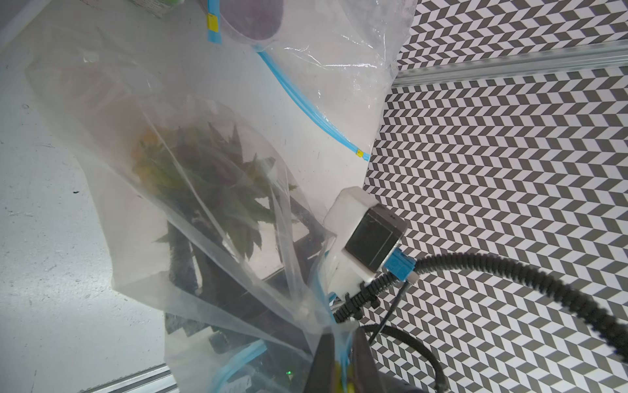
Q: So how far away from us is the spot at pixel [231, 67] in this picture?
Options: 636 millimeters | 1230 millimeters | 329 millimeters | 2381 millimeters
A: 329 millimeters
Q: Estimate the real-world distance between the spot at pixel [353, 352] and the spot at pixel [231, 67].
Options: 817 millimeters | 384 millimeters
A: 384 millimeters
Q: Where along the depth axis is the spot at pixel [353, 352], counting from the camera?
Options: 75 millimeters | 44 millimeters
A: 75 millimeters
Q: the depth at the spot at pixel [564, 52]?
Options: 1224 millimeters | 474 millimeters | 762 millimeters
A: 474 millimeters
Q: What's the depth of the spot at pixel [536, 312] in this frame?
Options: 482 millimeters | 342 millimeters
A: 482 millimeters
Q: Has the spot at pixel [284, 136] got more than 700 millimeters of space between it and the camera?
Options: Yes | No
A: No
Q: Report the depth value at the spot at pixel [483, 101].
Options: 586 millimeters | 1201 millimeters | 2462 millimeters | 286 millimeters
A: 586 millimeters
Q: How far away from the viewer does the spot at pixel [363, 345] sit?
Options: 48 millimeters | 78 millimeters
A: 78 millimeters
